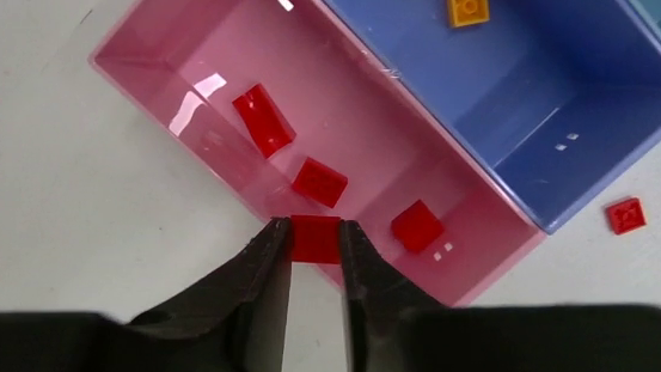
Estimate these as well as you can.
With x increasing to the right across the image, is the x-coordinate of the red lego @ (x=270, y=130) greater than that of the tiny red brick @ (x=416, y=226)? Return JSON. Answer: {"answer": "no"}
To grab the red lego @ (x=270, y=130) from the side while staying clear of the tiny red brick @ (x=416, y=226), approach from its left or right side, camera's view? Return JSON. Answer: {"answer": "left"}
